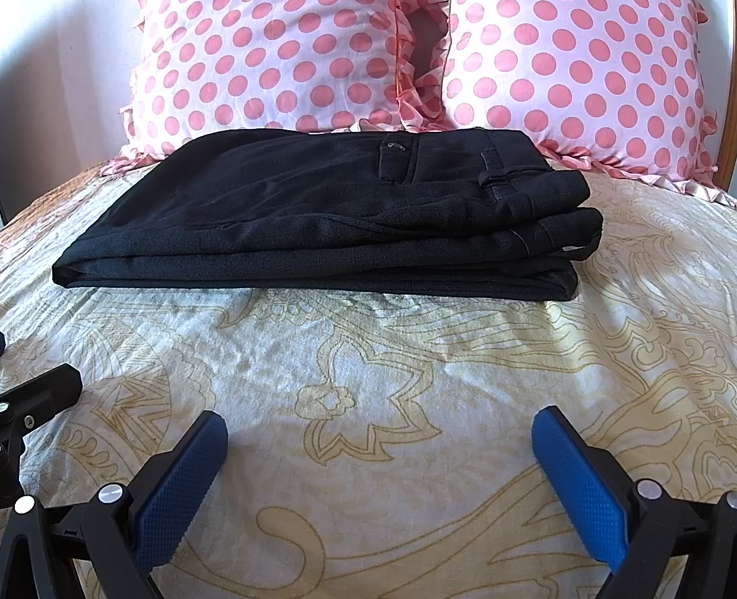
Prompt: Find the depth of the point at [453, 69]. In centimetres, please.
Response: 38.7 centimetres

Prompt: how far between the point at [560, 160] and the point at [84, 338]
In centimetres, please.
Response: 46.6 centimetres

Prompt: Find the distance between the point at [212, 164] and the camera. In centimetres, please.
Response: 29.6 centimetres

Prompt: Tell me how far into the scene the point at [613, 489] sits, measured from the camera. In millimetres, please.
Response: 60 millimetres

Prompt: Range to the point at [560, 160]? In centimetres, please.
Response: 36.3 centimetres

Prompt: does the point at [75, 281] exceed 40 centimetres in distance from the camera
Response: no

